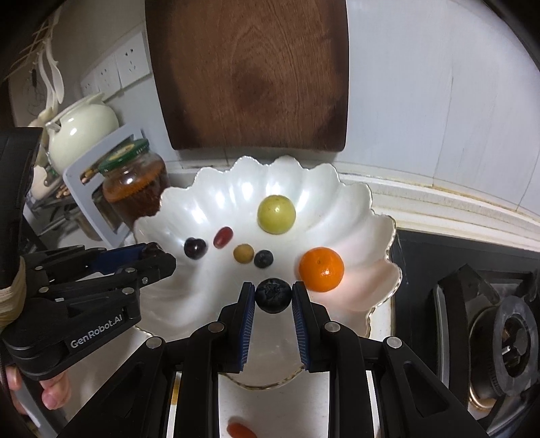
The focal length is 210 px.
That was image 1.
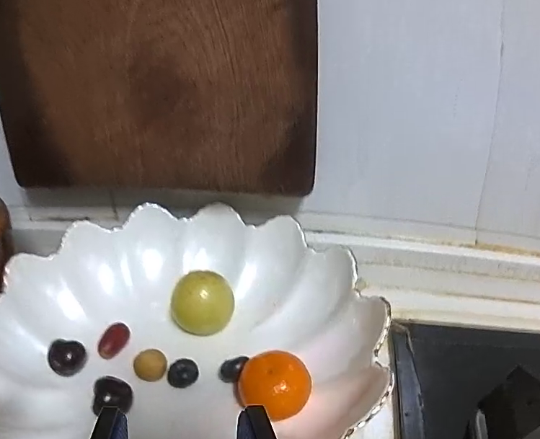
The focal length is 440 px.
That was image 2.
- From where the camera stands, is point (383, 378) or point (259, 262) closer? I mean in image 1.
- Between point (383, 378) and point (259, 262), the one closer to the camera is point (383, 378).
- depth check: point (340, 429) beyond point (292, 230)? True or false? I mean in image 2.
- false
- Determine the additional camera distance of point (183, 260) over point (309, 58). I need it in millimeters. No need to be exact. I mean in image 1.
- The front-to-back separation from point (309, 58) back to point (183, 260) is 81 millimeters.
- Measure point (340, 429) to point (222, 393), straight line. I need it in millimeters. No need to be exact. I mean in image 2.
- The distance from point (340, 429) to point (222, 393) is 96 millimeters.
